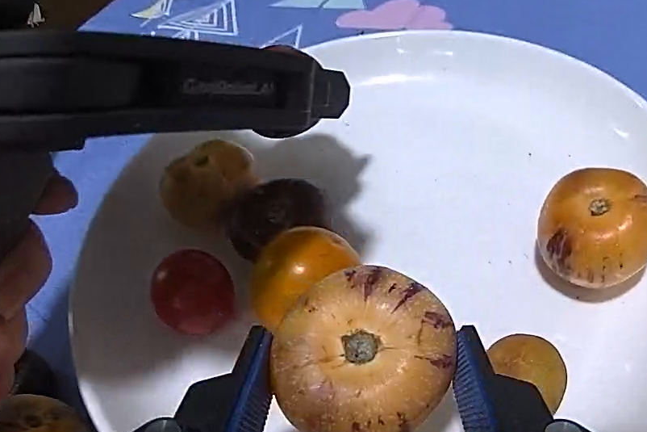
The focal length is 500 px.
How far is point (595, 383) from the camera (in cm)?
14.7
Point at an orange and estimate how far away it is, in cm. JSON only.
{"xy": [297, 258], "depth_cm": 15.7}
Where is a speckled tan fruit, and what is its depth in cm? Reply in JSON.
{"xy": [364, 349], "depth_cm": 11.6}
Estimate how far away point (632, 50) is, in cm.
28.2
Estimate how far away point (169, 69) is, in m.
0.091
